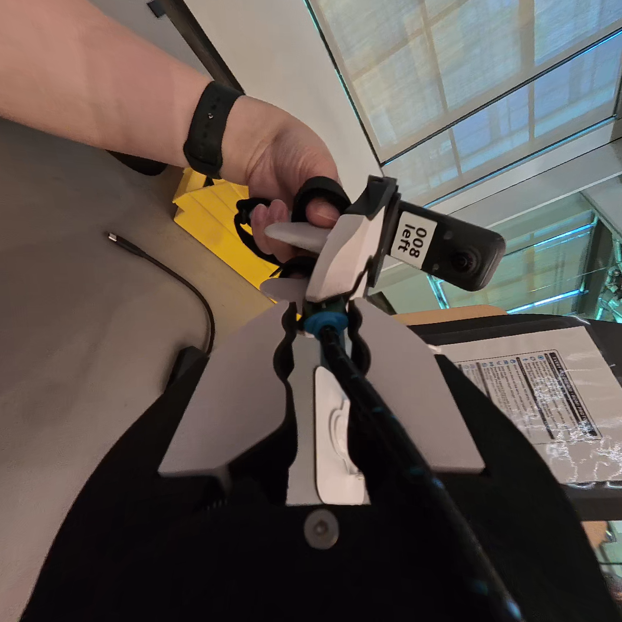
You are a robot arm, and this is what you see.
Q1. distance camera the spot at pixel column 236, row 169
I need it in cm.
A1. 24.1 cm.

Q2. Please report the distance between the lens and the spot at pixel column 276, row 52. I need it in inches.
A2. 91.5 in.

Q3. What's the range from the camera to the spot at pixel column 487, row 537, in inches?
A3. 1.8 in.

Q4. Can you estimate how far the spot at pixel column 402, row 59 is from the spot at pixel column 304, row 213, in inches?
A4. 118.5 in.

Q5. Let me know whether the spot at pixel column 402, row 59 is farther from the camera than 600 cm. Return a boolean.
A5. False

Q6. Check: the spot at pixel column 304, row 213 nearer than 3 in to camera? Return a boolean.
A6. False

